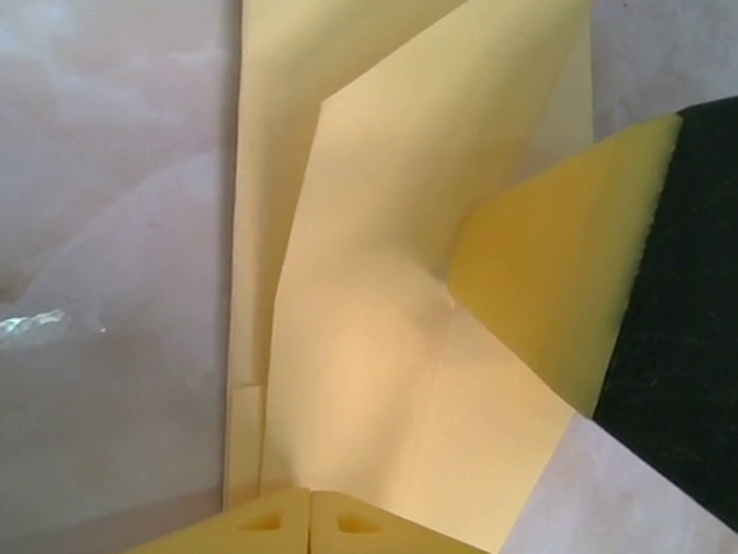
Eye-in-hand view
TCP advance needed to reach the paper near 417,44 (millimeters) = 48
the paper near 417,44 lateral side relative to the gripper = right
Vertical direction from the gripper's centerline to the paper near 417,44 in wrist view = up
